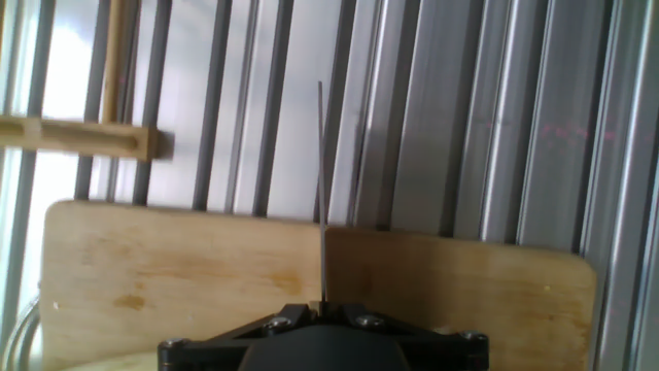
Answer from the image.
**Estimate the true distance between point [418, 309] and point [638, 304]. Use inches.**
Approx. 5.3 inches

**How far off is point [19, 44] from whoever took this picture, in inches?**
Approx. 12.2 inches

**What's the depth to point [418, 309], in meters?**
Approx. 0.279 meters

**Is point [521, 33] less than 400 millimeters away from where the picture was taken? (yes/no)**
Yes

